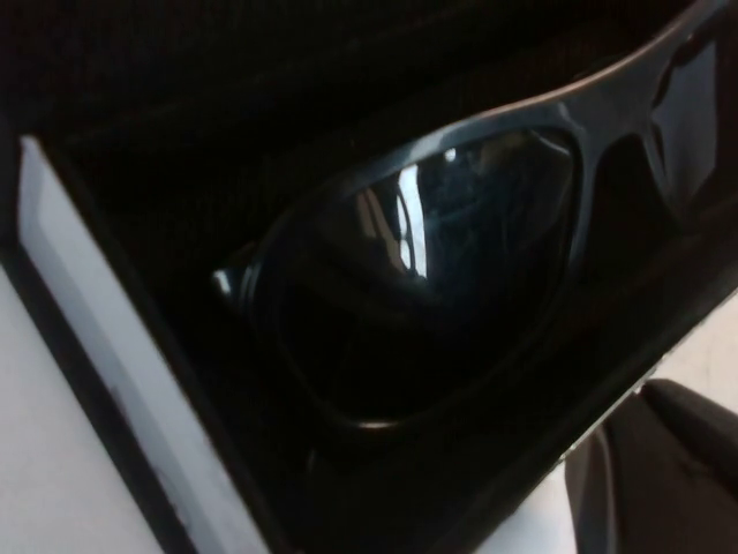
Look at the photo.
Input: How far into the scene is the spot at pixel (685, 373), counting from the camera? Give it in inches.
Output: 5.9 inches from the camera.
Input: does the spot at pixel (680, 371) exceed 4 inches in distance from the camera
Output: yes
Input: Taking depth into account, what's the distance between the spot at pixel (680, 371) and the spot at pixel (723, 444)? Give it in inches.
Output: I get 2.5 inches.
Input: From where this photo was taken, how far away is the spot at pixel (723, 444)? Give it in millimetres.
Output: 89 millimetres, roughly.
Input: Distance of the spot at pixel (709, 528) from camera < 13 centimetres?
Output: yes
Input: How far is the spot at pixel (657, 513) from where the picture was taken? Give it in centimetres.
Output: 7.0 centimetres or so.
